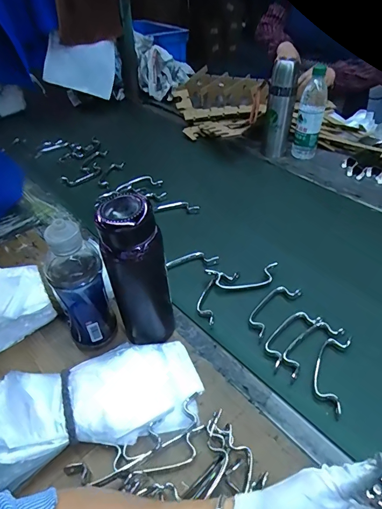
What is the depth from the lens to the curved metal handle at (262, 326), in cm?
59.5
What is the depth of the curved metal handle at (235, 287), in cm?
63.8
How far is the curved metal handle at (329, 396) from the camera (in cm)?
50.8
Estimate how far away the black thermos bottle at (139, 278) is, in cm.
49.6
